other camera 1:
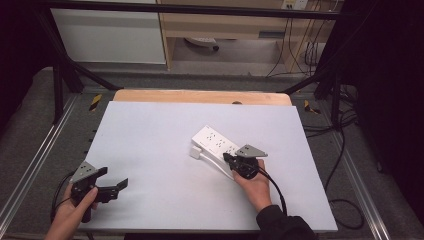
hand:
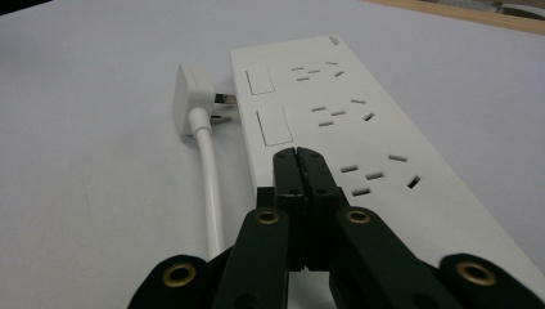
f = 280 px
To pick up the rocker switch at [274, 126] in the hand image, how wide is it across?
14 mm

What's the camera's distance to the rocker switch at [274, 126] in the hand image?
144 mm

